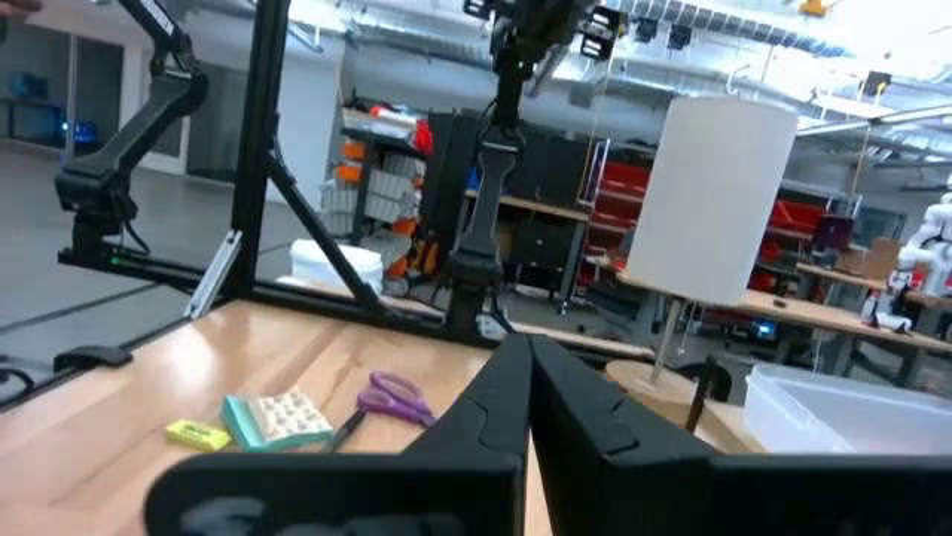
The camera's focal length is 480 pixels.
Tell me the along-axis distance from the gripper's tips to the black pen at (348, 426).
Ignoring sideways offset, the black pen at (348, 426) is ahead of the fingertips along the approach axis by 28.3 cm.
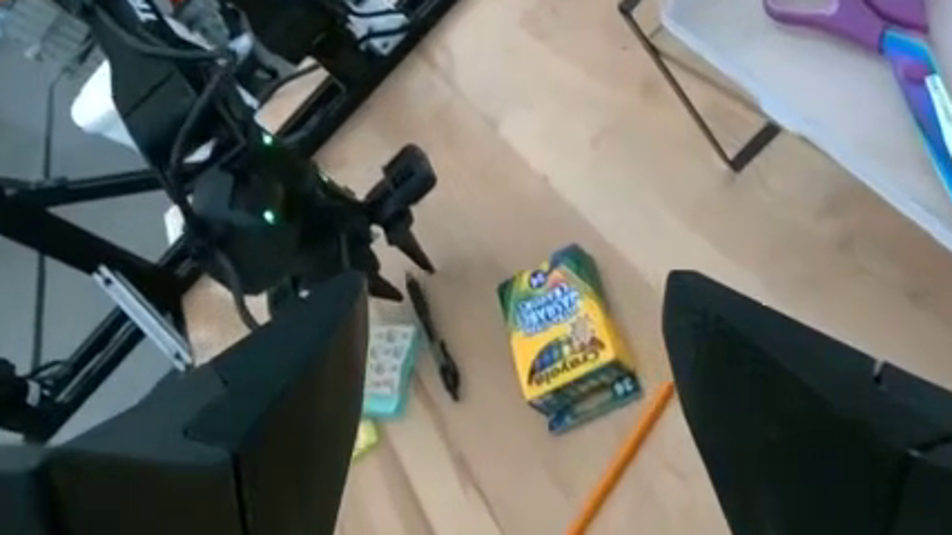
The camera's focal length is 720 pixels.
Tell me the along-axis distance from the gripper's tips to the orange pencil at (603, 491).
Ignoring sideways offset, the orange pencil at (603, 491) is ahead of the fingertips along the approach axis by 25.8 cm.
